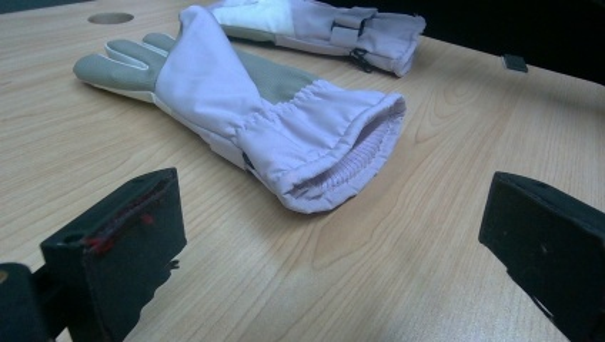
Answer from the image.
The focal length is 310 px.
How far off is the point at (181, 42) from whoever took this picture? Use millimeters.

Somewhere near 211 mm.

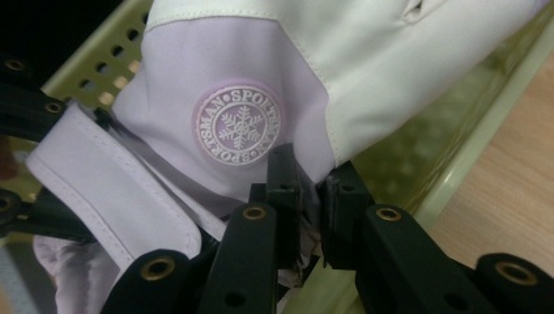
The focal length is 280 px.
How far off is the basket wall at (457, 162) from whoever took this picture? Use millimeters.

Somewhere near 97 mm.

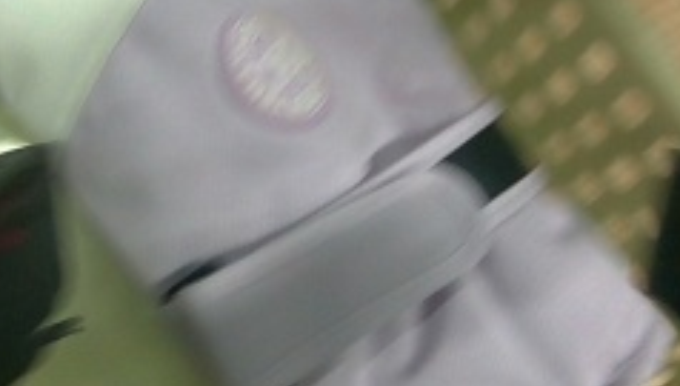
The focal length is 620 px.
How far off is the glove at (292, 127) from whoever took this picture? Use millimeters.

Somewhere near 137 mm.

